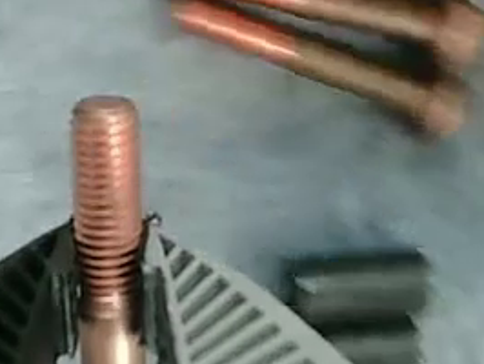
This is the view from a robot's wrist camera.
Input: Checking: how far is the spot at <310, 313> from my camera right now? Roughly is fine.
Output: Roughly 21cm from the viewpoint.
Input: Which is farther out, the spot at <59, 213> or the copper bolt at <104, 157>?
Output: The spot at <59, 213>, it's more distant.
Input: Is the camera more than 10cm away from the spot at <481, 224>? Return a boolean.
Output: true
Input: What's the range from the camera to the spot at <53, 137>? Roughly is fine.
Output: Looks like 20cm.
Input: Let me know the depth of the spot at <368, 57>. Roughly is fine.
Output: Approximately 21cm.
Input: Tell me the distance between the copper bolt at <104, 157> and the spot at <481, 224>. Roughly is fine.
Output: I get 15cm.
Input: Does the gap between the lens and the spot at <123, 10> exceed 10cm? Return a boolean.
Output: true
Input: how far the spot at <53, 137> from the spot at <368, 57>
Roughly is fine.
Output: The distance is about 8cm.
